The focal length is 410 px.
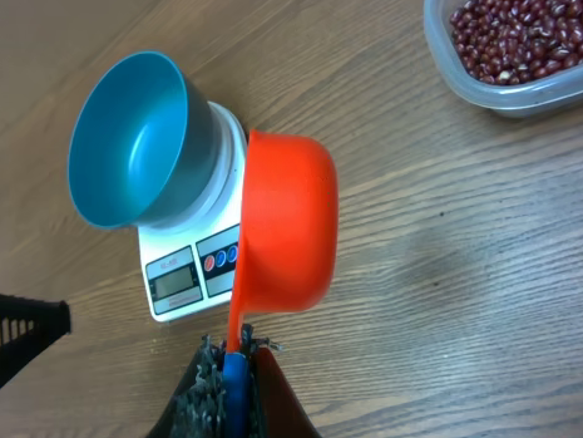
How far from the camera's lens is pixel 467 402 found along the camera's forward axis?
282 millimetres

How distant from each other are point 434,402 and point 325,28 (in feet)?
1.097

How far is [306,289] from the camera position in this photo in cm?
10.6

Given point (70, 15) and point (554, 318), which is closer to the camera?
point (554, 318)

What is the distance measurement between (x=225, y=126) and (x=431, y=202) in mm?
197

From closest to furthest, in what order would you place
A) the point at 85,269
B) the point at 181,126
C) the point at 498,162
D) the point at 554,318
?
1. the point at 554,318
2. the point at 498,162
3. the point at 181,126
4. the point at 85,269

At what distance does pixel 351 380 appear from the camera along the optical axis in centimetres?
31.9

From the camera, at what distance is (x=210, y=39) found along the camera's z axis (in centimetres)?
47.6

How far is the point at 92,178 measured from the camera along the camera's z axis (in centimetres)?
40.1

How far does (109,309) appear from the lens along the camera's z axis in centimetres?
46.8

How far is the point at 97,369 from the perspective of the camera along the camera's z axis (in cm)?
45.8

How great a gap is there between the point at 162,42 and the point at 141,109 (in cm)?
16.0

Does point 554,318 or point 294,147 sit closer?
point 294,147

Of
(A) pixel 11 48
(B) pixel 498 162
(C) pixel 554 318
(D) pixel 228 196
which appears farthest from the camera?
(A) pixel 11 48

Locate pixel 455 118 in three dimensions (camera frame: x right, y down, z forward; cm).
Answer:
(12.3, -7.6, 32.3)

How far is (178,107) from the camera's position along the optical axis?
40.6 centimetres

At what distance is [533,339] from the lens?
0.894 feet

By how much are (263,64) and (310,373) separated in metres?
0.305

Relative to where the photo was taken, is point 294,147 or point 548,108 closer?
point 294,147

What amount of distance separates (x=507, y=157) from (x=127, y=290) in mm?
397

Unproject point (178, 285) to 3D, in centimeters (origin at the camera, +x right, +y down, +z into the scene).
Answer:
(-11.3, 6.6, 39.8)

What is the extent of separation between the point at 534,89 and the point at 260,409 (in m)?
0.237

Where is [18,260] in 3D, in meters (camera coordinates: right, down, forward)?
(-0.429, 0.065, 0.595)
